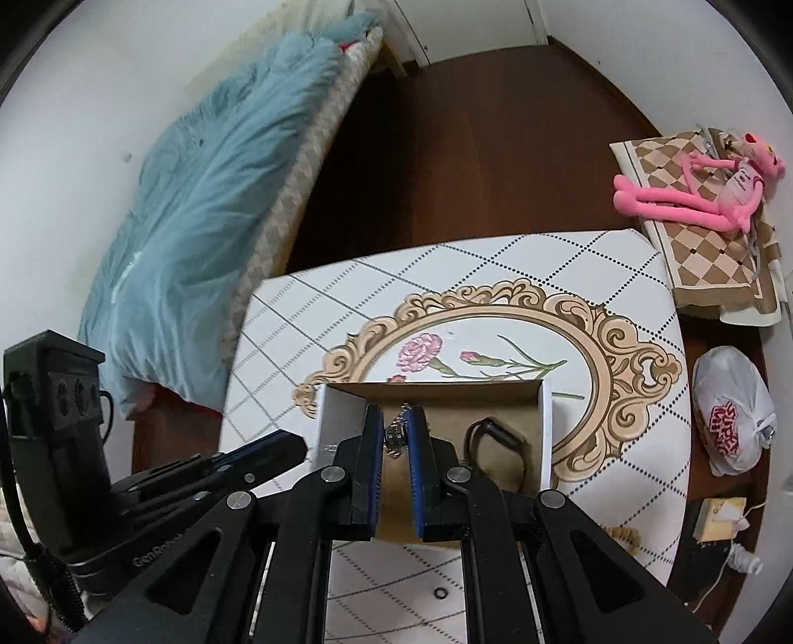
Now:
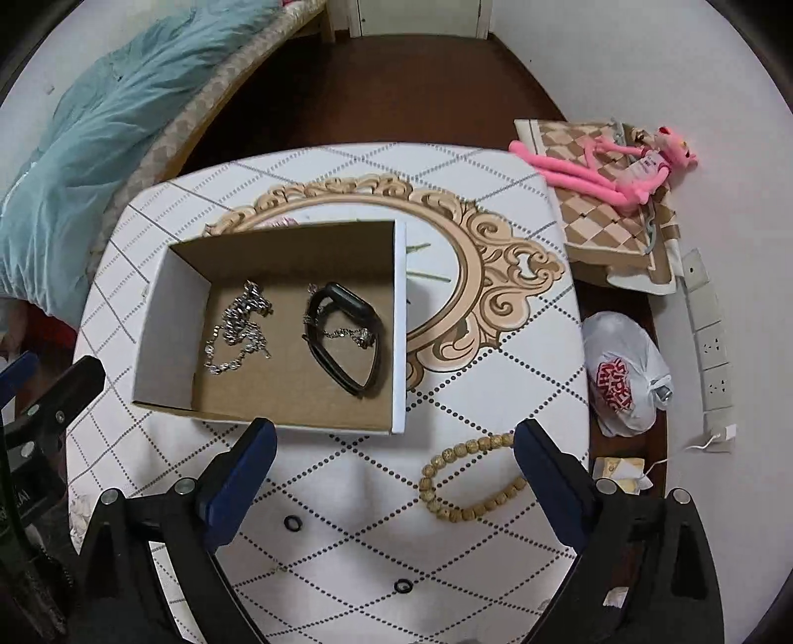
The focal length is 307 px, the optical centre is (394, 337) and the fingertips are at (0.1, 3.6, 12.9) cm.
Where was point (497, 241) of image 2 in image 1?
[624, 349]
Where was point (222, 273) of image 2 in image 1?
[380, 397]
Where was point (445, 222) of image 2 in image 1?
[578, 334]
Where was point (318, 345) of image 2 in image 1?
[475, 466]
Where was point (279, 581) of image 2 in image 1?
[417, 632]
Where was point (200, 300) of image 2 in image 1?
[360, 417]
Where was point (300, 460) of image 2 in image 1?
[453, 550]
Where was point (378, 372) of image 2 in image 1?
[524, 481]
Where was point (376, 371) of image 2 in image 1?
[523, 481]
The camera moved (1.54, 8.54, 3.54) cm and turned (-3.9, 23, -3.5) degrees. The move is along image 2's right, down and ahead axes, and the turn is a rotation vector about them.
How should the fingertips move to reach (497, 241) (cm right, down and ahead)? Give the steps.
Same point in image 1: (624, 349)
Lens distortion: too large to triangulate
Depth ≈ 24.4 cm
Right of the camera ≈ 8.8 cm
Down from the camera ≈ -8.3 cm
From the fingertips = (right, down, depth) - fingertips = (8.8, -8.3, 24.4) - (0.1, 3.6, 12.9) = (8.7, -11.9, 11.5) cm
Would closing now pinch that exact spot? no
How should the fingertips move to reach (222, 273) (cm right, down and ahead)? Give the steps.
Same point in image 1: (380, 397)
Lens distortion: too large to triangulate
Depth ≈ 22.0 cm
Right of the camera ≈ -14.2 cm
Down from the camera ≈ -5.3 cm
From the fingertips = (right, down, depth) - fingertips = (-14.2, -5.3, 22.0) - (0.1, 3.6, 12.9) = (-14.3, -8.9, 9.1) cm
Would closing now pinch that exact spot? no
